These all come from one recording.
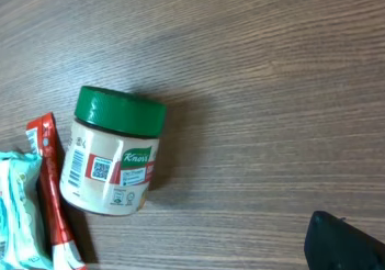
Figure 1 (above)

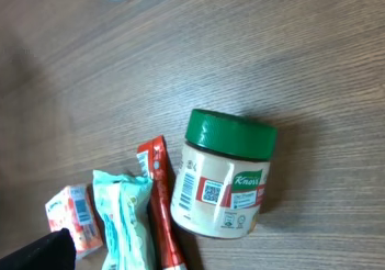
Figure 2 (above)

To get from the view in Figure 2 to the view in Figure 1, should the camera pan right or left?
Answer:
Right.
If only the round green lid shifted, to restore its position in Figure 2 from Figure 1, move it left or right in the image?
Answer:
Right.
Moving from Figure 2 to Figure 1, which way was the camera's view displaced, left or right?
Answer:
Right.
